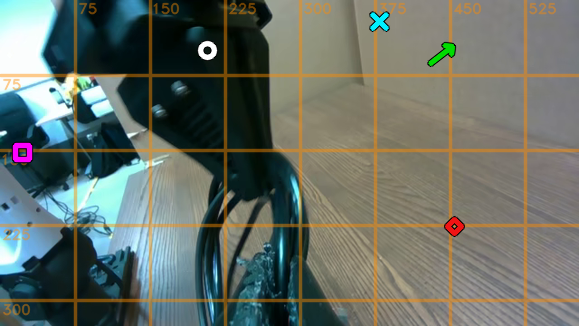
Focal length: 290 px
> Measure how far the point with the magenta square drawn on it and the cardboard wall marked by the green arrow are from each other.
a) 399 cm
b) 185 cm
a) 399 cm
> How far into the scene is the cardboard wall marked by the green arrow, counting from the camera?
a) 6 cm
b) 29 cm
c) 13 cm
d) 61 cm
d) 61 cm
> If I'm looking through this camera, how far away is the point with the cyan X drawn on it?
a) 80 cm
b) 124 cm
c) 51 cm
a) 80 cm
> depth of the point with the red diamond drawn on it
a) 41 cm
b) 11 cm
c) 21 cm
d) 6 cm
a) 41 cm
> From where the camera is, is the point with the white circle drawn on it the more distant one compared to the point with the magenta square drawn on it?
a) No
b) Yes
a) No
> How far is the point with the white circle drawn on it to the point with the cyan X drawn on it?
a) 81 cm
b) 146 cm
a) 81 cm
